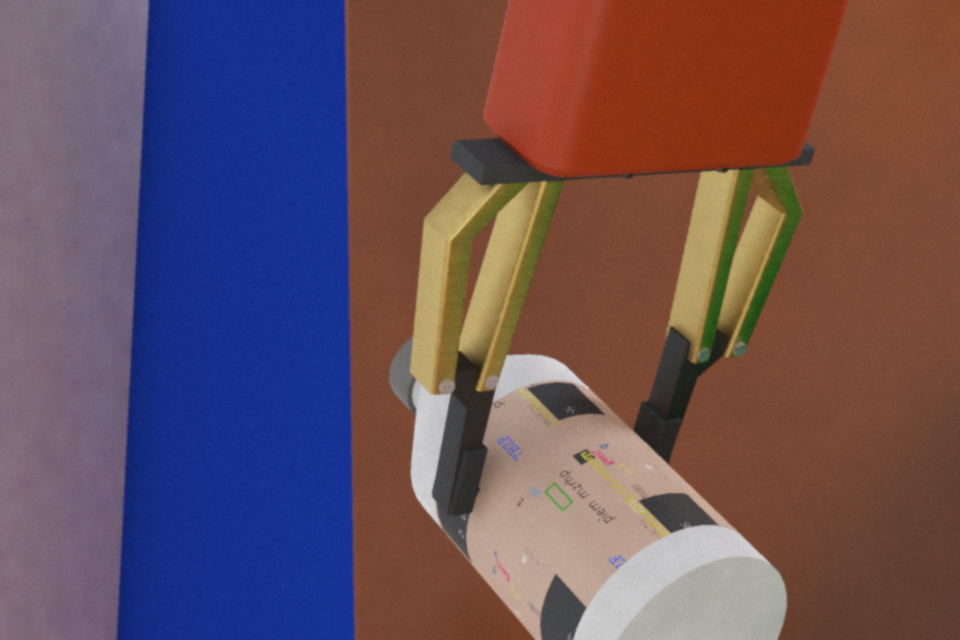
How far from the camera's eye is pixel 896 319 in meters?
0.791

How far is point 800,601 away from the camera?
0.733 metres

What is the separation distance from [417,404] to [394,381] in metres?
0.018

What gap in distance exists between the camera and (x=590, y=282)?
2.655 feet

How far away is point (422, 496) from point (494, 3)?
0.344 meters

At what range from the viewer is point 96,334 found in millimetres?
1541

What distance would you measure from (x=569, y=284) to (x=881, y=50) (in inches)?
7.27

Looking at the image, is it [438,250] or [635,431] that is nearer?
[438,250]

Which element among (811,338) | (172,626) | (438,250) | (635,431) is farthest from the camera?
(172,626)

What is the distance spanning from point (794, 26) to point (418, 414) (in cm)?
18.3

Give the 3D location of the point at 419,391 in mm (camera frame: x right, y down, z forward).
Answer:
(-20, 24, 639)

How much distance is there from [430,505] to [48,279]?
0.856 meters

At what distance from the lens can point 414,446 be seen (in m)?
0.609

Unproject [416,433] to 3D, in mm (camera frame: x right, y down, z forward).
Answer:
(-20, 36, 612)

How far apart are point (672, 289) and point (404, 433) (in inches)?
5.08

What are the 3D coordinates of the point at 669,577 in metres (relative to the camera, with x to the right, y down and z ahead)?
(0.052, 0.071, 0.527)

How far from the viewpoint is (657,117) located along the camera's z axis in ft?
1.692

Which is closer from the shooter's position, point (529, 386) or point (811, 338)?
point (529, 386)

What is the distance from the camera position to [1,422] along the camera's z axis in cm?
125.6

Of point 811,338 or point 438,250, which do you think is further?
point 811,338

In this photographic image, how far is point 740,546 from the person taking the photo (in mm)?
542

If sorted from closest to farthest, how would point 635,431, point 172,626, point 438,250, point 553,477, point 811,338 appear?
point 438,250 < point 553,477 < point 635,431 < point 811,338 < point 172,626

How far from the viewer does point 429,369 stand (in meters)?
0.542
